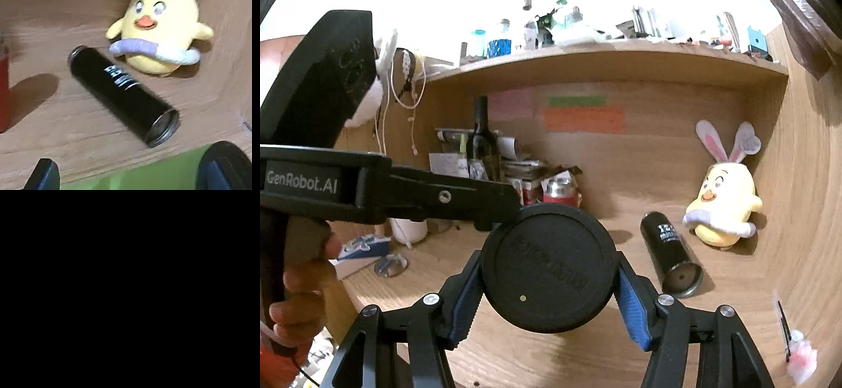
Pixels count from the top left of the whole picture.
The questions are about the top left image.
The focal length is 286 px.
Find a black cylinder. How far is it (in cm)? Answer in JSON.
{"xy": [123, 102], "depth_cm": 39.8}
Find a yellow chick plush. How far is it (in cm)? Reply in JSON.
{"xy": [158, 32], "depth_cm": 51.0}
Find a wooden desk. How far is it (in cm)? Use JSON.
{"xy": [65, 125], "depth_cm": 39.9}
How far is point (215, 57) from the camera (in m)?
0.559
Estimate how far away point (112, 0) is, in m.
0.591
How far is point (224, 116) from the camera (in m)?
0.513
